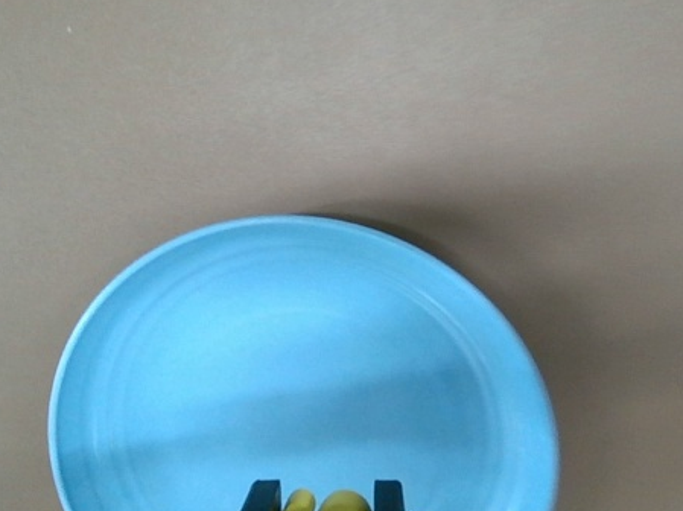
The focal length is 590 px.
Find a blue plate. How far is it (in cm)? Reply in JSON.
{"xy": [304, 352], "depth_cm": 23.7}
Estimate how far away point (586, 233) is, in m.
0.224
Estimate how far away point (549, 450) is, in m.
0.218
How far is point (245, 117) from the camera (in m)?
0.222
